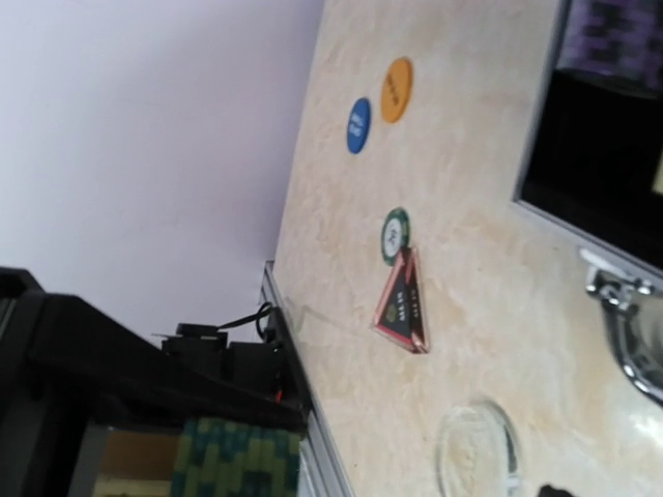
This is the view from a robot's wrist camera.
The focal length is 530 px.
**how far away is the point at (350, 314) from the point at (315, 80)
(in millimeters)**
approx 321 mm

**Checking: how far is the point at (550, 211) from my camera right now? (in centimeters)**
Its depth is about 17.0 cm.

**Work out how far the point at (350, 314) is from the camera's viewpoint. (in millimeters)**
It's 429 mm away.

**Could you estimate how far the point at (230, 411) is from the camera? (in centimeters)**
It's about 13.9 cm away.

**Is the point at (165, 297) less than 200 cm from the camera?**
yes

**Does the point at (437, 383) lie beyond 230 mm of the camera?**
yes

